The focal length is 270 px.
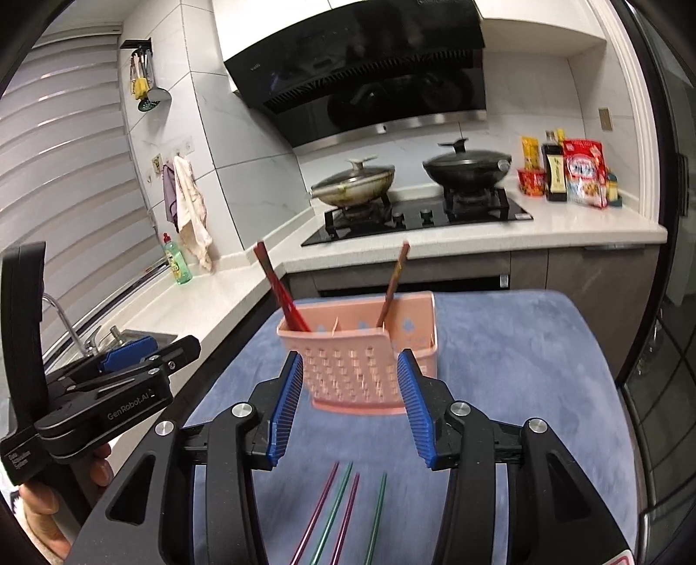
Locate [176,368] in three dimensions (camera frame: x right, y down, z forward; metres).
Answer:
(-0.115, 0.050, 0.146)

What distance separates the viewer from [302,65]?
2.216 feet

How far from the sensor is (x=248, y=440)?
6.8 cm

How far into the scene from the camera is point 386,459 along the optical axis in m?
0.281

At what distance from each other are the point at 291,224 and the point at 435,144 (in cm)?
73.4

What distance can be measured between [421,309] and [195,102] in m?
0.924

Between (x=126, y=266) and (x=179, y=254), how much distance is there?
24.7 cm

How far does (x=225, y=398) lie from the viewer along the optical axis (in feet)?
1.413

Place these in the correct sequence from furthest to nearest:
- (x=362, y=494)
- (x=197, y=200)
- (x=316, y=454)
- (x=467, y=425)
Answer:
(x=197, y=200) → (x=316, y=454) → (x=362, y=494) → (x=467, y=425)

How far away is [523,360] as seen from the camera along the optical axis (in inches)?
13.57

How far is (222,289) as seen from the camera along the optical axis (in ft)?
2.497

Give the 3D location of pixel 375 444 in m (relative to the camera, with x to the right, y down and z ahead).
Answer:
(0.032, 0.194, 0.305)

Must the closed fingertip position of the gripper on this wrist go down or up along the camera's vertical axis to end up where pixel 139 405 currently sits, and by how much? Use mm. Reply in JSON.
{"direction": "down", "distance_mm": 19}

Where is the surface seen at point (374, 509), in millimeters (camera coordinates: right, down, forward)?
(27, 239, 226)

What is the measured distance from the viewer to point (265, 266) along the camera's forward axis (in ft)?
1.104

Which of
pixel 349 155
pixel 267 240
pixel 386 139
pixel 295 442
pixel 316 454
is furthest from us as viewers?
pixel 349 155

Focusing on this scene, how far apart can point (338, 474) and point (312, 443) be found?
0.063m

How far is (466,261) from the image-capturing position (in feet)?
2.224

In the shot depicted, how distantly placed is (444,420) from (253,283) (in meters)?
0.721

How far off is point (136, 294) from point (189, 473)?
1.128 meters

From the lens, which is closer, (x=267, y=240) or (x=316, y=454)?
(x=316, y=454)

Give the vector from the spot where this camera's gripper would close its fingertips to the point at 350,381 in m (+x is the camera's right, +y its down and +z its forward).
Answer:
(-0.001, 0.076, 0.196)

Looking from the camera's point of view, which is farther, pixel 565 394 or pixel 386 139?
pixel 386 139

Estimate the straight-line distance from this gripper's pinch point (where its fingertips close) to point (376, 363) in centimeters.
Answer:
17.8

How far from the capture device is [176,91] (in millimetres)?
594

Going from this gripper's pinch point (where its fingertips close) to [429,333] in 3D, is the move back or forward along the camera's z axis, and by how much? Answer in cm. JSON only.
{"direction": "forward", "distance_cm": 19.9}
